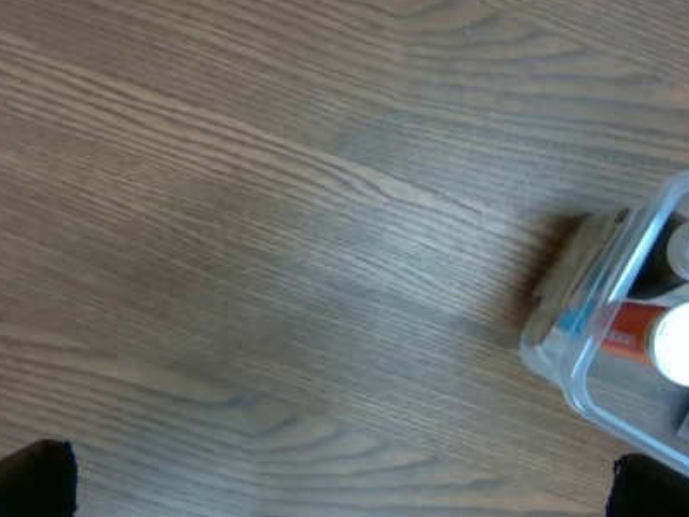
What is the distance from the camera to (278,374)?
350 mm

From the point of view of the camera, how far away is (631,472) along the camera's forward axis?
0.089 metres

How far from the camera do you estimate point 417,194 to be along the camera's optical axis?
35.7cm

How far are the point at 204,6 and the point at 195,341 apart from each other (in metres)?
0.207

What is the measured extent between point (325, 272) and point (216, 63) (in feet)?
0.479

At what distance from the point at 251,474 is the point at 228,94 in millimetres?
238

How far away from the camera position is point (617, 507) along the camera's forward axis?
0.305 ft

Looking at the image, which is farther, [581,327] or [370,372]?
[370,372]

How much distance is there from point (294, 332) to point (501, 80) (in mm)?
208

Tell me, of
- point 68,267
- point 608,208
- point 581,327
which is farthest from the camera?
point 608,208

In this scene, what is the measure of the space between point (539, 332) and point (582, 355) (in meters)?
0.084

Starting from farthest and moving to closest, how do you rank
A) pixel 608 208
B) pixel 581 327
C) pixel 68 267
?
1. pixel 608 208
2. pixel 68 267
3. pixel 581 327

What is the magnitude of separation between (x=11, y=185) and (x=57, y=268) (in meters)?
0.058

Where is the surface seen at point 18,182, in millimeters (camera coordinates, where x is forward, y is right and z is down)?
(341, -199, -46)

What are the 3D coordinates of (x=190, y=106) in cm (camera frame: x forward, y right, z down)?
(34.8, -9.5, -9.4)

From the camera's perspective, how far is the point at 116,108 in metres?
0.345

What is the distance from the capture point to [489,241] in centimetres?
36.0

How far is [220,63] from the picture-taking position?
1.148ft

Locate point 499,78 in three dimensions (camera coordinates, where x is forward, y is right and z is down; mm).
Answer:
(362, 99, -114)

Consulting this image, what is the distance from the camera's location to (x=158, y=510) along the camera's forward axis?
345mm

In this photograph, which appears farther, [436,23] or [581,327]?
[436,23]

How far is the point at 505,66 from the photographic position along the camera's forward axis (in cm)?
36.2

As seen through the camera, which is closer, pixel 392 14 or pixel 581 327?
pixel 581 327
